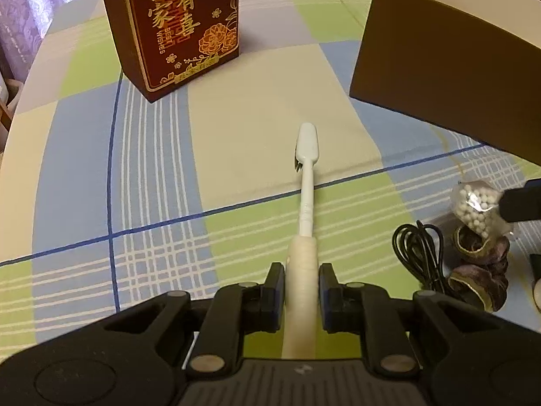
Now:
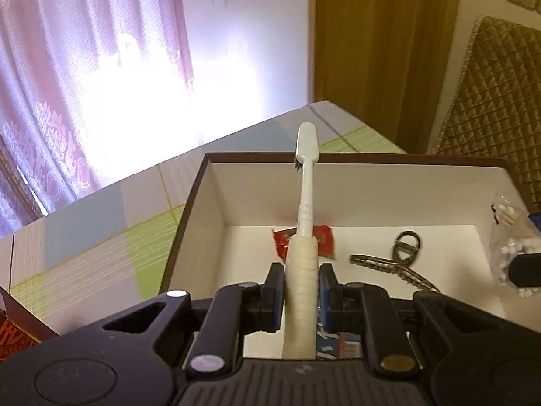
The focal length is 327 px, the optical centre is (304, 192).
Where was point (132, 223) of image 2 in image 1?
out of view
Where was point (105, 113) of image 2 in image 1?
out of view
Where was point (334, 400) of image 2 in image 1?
on the gripper
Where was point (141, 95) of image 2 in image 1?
out of view
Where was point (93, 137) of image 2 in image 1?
out of view
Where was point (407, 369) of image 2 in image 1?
on the gripper
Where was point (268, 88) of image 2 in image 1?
out of view
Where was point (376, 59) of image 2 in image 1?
out of view
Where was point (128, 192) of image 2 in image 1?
out of view
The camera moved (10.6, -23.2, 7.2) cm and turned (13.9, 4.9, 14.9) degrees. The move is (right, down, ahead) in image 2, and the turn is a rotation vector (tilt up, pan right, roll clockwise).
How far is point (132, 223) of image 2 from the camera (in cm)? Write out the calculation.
Same point in image 1: out of view, so can't triangulate
Depth ≈ 40.5 cm
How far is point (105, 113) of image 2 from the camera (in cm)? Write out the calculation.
Same point in image 1: out of view, so can't triangulate
Depth ≈ 113.1 cm
